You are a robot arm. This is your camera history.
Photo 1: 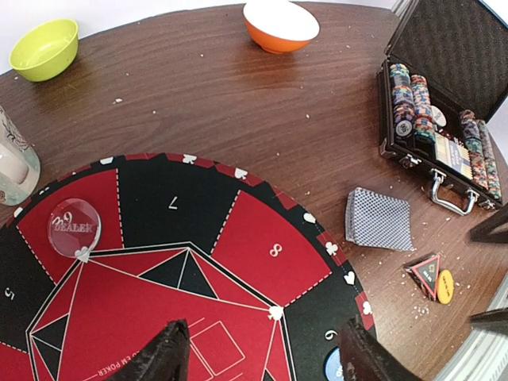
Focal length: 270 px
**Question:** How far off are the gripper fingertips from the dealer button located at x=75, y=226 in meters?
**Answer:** 0.234 m

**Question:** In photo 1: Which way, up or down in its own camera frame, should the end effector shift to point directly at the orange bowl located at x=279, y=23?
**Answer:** up

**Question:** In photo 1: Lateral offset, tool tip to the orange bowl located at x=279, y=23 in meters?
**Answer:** 0.022 m to the right

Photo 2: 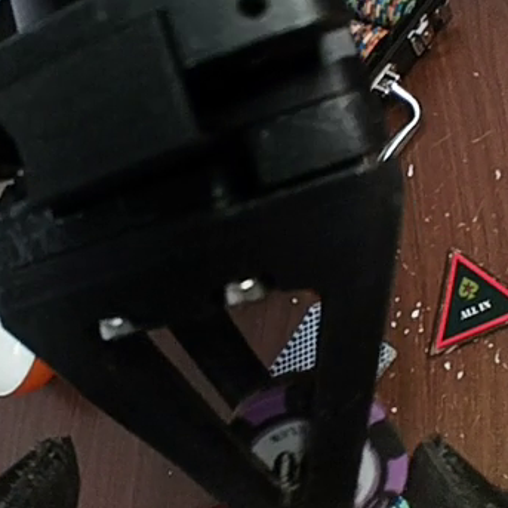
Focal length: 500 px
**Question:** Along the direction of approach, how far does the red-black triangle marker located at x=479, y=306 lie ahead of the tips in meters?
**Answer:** 0.156 m

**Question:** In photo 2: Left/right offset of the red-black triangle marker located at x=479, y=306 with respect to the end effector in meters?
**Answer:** 0.136 m to the right

